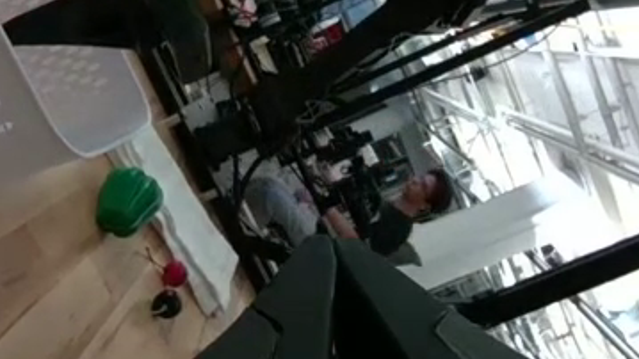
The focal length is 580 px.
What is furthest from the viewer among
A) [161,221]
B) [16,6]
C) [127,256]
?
[161,221]

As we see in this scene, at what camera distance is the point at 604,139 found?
4.25 m

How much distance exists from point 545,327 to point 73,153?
16.093ft

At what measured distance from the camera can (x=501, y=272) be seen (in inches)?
189.90

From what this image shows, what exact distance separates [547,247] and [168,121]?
451.9 cm

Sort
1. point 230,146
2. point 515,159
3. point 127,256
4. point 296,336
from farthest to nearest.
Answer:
point 515,159
point 230,146
point 127,256
point 296,336

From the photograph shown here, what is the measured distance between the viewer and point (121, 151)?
51.0cm

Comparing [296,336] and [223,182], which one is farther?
[223,182]

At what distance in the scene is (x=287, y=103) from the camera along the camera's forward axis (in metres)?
0.74

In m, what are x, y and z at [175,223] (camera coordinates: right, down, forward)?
(-0.140, 0.042, 0.556)

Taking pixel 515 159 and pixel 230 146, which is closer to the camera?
pixel 230 146

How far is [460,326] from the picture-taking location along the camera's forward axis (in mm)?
71

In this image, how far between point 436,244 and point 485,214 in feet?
1.47

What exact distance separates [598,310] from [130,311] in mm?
4686

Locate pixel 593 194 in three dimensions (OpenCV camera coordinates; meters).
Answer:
(2.143, 0.116, 4.628)

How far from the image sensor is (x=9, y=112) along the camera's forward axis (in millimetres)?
247

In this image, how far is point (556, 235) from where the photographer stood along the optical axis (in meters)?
4.67

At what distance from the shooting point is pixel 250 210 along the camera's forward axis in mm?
815

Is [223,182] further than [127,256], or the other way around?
[223,182]

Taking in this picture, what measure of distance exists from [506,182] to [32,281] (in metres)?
4.91

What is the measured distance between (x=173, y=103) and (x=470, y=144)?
174.04 inches

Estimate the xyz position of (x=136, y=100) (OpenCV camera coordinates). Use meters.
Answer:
(-0.124, -0.054, 0.383)

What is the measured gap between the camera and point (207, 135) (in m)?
0.74
